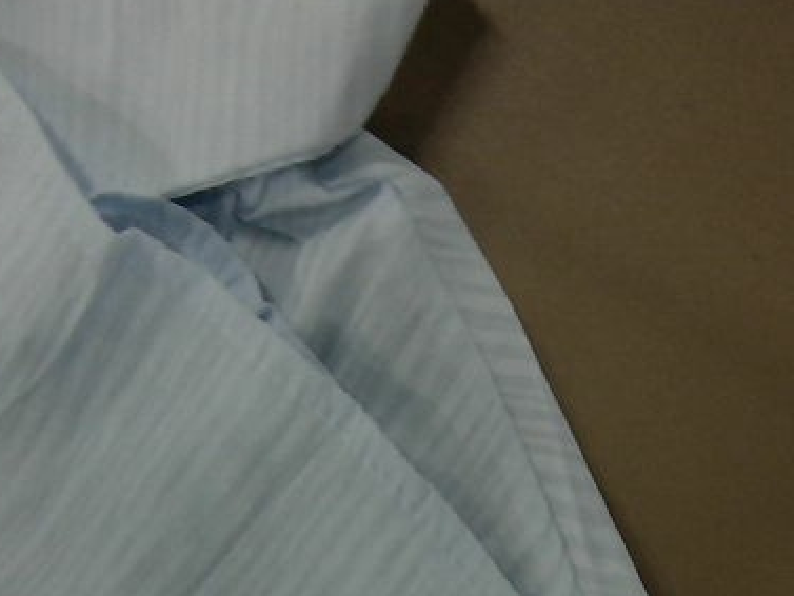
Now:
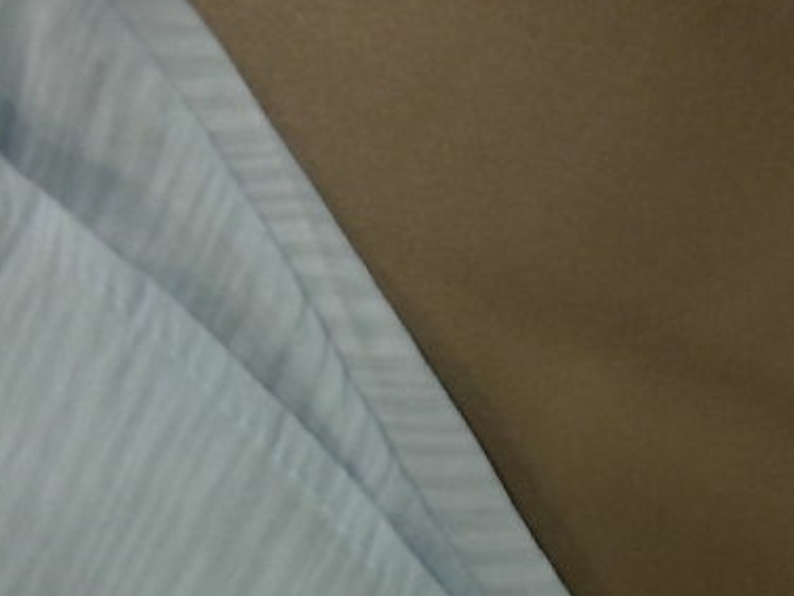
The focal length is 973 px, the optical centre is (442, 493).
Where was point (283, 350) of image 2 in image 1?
[525, 552]
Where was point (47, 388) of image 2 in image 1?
[332, 552]
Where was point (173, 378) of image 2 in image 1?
[435, 561]
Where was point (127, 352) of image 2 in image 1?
[401, 535]
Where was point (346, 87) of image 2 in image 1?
[608, 360]
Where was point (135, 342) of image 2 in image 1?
[409, 528]
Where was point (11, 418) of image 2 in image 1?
[300, 570]
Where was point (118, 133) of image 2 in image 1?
[419, 365]
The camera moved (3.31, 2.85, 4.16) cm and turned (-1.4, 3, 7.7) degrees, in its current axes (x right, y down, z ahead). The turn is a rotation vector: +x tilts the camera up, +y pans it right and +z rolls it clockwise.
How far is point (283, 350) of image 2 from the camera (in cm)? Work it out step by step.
Match in image 1: (525, 552)
Lens distortion: small
Without the rotation = (525, 552) rotated by (1.4, -3, -7.7) degrees = (479, 520)
Parallax in x = 479 − 283 = 196 px
Pixels from centre = 479 − 442 = 37 px
Depth = (focal length × move right − pixels from centre × move ahead) ÷ parallax = (973 × 3.31 − 37 × 4.16) ÷ 196 = (3220.63 − 153.92) ÷ 196 = 3066.71 ÷ 196 = 15.6 cm
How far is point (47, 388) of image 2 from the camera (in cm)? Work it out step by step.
Match in image 1: (332, 552)
Lens distortion: small
Without the rotation = (332, 552) rotated by (1.4, -3, -7.7) degrees = (288, 546)
Parallax in x = 288 − 47 = 241 px
Pixels from centre = 288 − 442 = -154 px
Depth = (focal length × move right − pixels from centre × move ahead) ÷ parallax = (973 × 3.31 − (-154) × 4.16) ÷ 241 = (3220.63 − (-640.64)) ÷ 241 = 3861.27 ÷ 241 = 16.0 cm
